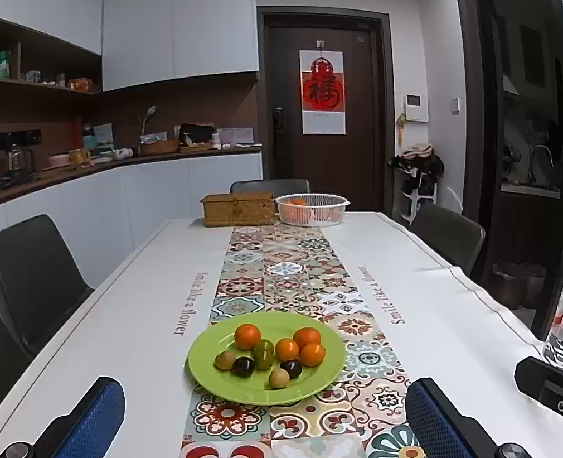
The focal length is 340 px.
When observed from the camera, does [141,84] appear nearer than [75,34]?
No

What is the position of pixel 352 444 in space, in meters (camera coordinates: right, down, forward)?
(0.079, 0.223, 0.305)

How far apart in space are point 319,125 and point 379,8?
107.2cm

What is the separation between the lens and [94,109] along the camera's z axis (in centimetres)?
213.1

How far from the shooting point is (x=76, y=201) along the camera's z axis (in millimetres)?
1392

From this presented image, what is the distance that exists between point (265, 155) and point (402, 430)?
83.12 inches

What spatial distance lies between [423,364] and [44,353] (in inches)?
23.82

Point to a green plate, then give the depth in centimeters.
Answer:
(213, 345), 47.4 centimeters

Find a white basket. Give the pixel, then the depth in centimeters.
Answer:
[312, 209], 113.7 centimeters

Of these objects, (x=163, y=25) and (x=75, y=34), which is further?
(x=163, y=25)

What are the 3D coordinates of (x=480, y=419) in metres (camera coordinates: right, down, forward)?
(0.247, 0.217, 0.316)

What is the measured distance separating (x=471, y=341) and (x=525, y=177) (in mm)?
2681

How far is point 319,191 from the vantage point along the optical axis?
262.9cm

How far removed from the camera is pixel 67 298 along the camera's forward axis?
1.035 metres

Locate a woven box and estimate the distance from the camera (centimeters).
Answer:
(238,209), 118.6 centimeters

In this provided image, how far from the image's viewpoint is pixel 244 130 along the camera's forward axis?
2.252m

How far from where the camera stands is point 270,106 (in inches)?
95.17

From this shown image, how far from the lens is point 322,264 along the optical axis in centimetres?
82.2

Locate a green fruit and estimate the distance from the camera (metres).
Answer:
(265, 354), 0.433 metres

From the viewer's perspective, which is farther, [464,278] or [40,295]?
[40,295]

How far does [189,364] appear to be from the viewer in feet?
1.367
